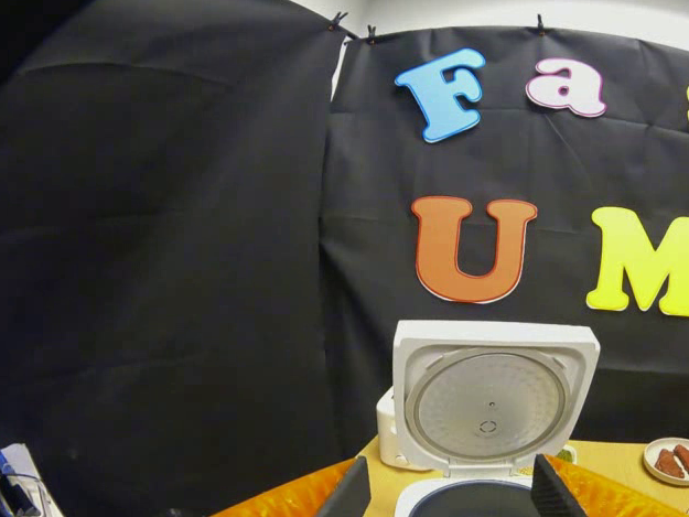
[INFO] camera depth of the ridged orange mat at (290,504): 0.094 meters.
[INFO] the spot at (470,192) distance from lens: 0.817 meters.
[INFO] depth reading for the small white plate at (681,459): 0.329 meters.
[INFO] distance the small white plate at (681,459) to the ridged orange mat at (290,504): 0.774 meters.
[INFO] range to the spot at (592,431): 0.591 meters.
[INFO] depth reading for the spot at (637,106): 0.596 meters.
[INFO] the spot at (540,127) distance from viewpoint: 0.735 meters.
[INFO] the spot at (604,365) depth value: 0.605 meters.
